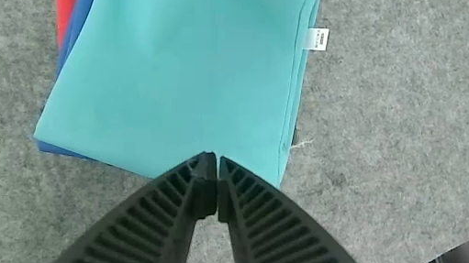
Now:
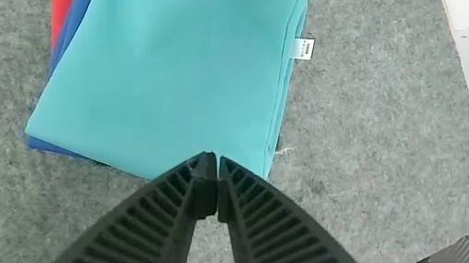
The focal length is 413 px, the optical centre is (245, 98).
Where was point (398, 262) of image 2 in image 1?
[425, 253]
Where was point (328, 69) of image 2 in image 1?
[346, 56]
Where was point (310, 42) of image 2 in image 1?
[325, 32]
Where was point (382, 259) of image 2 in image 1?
[407, 251]
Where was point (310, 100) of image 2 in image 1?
[328, 89]
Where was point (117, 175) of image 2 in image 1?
[131, 174]
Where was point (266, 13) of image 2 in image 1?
[276, 3]
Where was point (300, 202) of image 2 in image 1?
[320, 195]
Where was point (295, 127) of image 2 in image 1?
[312, 118]
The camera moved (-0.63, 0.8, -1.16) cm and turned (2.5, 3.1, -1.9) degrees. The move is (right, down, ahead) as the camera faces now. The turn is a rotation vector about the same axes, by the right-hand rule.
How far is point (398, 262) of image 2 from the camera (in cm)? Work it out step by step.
Match in image 1: (425, 253)
Lens distortion: small
With the camera's turn undone = (425, 253) rotated by (-2.5, -3.1, 1.9) degrees = (396, 276)
Disparity in y = 276 - 262 = 14 px
Pixels from centre = 276 - 98 = 178 px
Depth = (focal length * move down - pixels from centre * move ahead) / disparity = (413 * 0.8 - 178 * (-1.16)) / 14 = (330.4 - (-206.48)) / 14 = 536.88 / 14 = 38.3 cm
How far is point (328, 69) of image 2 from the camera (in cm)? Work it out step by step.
Match in image 1: (346, 56)
Lens distortion: small
With the camera's turn undone = (346, 56) rotated by (-2.5, -3.1, 1.9) degrees = (323, 77)
Disparity in y = 77 - 69 = 8 px, too small to triangulate
Depth by eye: about 37.5 cm
